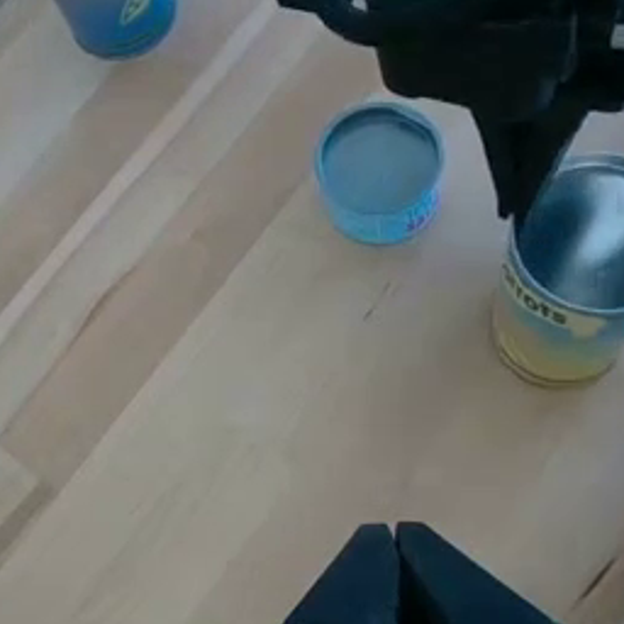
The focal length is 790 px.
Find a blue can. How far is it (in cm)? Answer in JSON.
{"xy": [381, 174], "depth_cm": 40.2}
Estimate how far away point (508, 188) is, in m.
0.299
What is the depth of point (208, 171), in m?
0.443
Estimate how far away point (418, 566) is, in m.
0.089
